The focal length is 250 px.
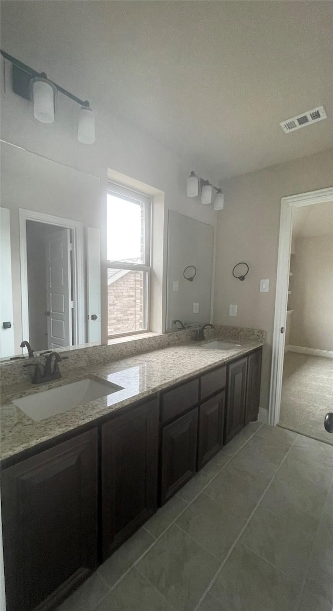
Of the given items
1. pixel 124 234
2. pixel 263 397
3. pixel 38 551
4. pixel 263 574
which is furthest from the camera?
pixel 263 397

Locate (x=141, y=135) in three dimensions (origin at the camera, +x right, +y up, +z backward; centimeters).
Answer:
(-19, 127, -185)

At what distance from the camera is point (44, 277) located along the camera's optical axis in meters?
1.43

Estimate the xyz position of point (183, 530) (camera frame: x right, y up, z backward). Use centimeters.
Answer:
(9, -124, -136)

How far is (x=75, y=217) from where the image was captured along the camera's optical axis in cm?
155

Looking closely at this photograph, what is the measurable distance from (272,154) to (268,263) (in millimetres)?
938

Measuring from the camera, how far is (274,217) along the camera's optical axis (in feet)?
7.72

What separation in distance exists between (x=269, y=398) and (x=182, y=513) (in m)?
1.37

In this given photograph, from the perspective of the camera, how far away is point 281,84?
1397 mm

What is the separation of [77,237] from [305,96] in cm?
161

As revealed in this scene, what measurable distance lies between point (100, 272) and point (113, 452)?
1.07 m

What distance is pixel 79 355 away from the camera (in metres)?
1.59

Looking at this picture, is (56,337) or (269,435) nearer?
(56,337)

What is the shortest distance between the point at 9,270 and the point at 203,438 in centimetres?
160

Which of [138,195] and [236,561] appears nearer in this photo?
[236,561]

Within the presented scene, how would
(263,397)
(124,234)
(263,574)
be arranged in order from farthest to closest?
(263,397)
(124,234)
(263,574)

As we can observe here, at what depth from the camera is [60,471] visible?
928mm

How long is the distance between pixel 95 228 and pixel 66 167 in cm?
37

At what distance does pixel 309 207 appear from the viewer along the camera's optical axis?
3973 millimetres

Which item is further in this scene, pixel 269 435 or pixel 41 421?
pixel 269 435

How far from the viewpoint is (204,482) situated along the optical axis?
170cm

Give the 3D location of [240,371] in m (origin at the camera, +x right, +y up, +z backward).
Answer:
(0.61, -0.55, -2.07)

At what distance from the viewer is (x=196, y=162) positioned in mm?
2303
